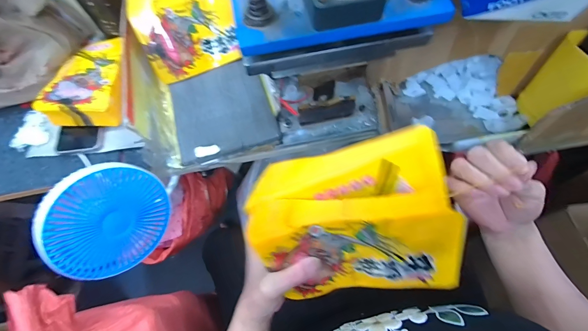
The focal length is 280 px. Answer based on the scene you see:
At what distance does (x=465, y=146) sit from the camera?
0.443 metres

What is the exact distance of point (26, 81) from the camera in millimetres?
514

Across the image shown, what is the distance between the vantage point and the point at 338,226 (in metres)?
0.252

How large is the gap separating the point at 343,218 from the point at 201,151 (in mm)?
302

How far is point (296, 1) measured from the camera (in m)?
0.310

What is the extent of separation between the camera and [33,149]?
506mm

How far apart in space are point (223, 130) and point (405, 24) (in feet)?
1.044

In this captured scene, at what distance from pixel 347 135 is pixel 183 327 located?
1.403 ft

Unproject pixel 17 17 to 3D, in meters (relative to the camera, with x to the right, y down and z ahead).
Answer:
(-0.479, -0.256, 0.482)

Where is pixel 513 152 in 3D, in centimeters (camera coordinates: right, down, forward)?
(19.8, -1.1, 25.1)

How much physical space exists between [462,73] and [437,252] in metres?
0.388

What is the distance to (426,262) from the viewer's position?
0.273 m

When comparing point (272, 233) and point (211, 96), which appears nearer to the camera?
point (272, 233)

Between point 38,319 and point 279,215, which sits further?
point 38,319

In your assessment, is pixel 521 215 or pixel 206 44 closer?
pixel 521 215

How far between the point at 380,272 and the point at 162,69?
1.596ft

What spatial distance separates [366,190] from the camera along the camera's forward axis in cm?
26.6

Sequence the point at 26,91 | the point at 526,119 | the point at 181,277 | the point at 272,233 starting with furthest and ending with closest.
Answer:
the point at 181,277 > the point at 26,91 > the point at 526,119 > the point at 272,233

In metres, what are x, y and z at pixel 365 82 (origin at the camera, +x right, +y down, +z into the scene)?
(0.141, -0.162, 0.545)

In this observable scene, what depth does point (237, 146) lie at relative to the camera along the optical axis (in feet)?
1.540

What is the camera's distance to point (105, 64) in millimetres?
515

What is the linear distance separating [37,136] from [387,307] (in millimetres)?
741

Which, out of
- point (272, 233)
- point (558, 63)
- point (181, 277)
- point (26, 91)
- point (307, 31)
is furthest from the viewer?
point (181, 277)
